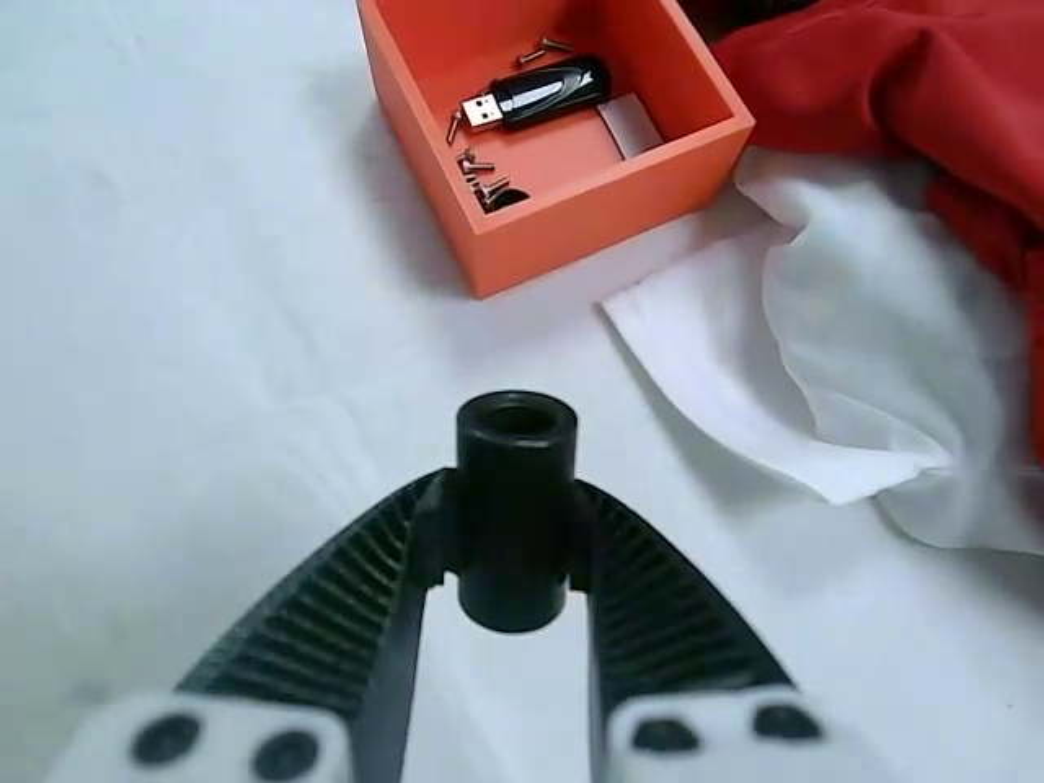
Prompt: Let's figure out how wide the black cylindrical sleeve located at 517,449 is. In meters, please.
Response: 0.021 m

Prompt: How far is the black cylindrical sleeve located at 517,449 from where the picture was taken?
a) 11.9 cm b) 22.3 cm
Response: a

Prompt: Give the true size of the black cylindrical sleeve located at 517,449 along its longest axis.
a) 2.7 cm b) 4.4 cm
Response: b

